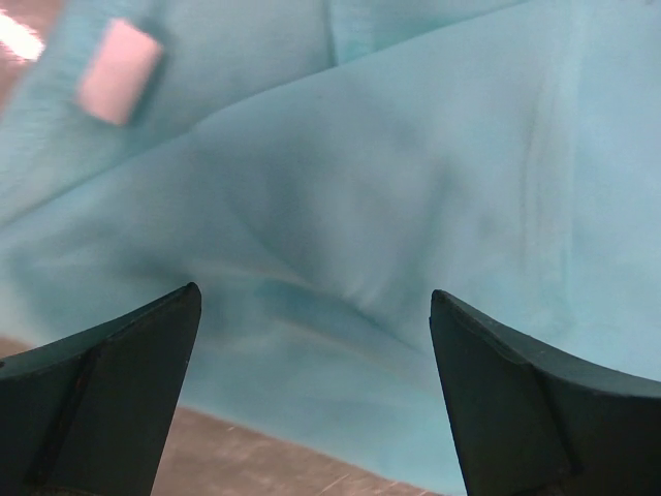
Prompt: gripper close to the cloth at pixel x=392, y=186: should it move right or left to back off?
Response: Left.

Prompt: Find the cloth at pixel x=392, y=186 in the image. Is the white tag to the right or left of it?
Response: Left.

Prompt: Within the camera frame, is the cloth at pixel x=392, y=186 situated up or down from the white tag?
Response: Down.

